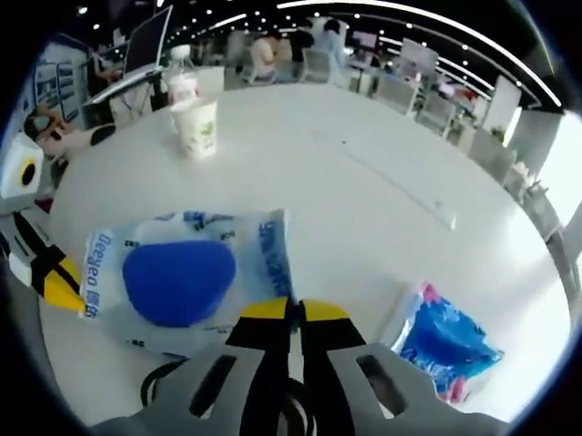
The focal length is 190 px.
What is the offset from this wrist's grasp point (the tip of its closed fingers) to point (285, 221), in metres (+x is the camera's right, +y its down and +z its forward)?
(-0.018, -0.050, 0.035)

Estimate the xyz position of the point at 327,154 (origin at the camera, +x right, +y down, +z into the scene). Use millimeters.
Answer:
(52, -94, 290)

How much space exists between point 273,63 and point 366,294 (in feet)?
9.146

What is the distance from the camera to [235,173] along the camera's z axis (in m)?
0.233

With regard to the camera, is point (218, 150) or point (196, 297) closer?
point (196, 297)

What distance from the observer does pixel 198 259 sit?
0.457 ft

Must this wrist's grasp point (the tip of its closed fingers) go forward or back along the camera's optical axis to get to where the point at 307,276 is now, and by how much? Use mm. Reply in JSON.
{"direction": "forward", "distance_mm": 26}

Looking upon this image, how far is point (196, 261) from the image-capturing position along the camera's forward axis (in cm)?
13.8

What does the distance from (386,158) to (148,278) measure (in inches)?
14.98

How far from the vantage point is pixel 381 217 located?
211mm

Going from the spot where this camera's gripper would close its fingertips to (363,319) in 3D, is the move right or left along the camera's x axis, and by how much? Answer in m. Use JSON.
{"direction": "right", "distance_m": 0.044}

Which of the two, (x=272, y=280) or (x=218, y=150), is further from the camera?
(x=218, y=150)

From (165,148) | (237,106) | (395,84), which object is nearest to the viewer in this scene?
(165,148)

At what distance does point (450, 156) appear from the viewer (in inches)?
16.84

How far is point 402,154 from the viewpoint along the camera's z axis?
13.46 inches

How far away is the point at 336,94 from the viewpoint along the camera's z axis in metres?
0.657

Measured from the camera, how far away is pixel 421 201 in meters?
0.245

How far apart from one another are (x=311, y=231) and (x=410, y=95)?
2.186m

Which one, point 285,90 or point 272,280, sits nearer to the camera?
point 272,280

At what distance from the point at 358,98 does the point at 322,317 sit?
0.842m

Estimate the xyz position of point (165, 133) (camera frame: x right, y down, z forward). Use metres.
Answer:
(-0.265, -0.166, 0.309)

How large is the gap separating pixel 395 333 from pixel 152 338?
189 millimetres

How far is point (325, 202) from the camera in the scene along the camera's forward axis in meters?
0.216

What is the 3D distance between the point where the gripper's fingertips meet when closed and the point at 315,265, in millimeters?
36

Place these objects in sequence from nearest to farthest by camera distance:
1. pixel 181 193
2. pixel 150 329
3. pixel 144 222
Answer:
pixel 150 329 < pixel 144 222 < pixel 181 193

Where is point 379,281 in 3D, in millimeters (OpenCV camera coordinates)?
(77, 60, 155)

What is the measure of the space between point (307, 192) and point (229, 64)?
549.6cm
